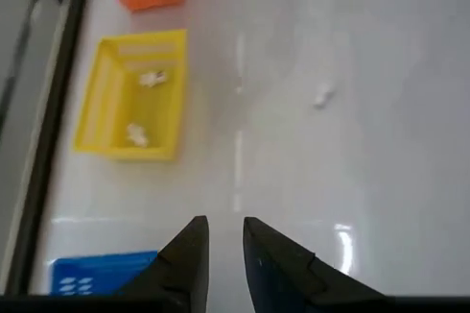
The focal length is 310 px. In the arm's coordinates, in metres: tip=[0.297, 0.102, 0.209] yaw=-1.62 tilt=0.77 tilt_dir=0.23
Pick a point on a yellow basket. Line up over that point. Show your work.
Yellow basket: pixel (131, 93)
Spot straight below the gripper: (266, 275)
Offset right in the picture ≈ -0.152 m
Offset up in the picture ≈ 0.229 m
Picture right, in the arm's axes = (cos(yaw), sin(yaw)) = (cos(-1.62), sin(-1.62)) = (-0.049, -0.999)
Picture up, in the arm's axes = (-sin(yaw), cos(yaw)) = (0.999, -0.049)
Move = offset right · picture right + offset up · picture up = -0.152 · (-0.049, -0.999) + 0.229 · (0.999, -0.049) = (0.236, 0.141) m
New position = tip + move = (0.297, 0.102) + (0.236, 0.141) = (0.533, 0.243) m
Distance to move = √(0.236² + 0.141²) = 0.275 m
Lined up already (within 0.02 m)? 0.275 ≥ 0.02, so no
